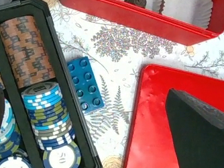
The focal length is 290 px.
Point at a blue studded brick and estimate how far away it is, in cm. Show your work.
Location: (86, 83)
Edges: (76, 58), (94, 110)
Apparent size = √((94 - 76)² + (110 - 58)²) = 55 px
Physical size ≈ 6.4 cm
Depth = focal length · physical size / apparent size = 290 · 6.4 / 55 = 33.7 cm
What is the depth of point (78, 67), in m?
0.34
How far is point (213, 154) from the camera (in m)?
0.10
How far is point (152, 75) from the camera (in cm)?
38.2
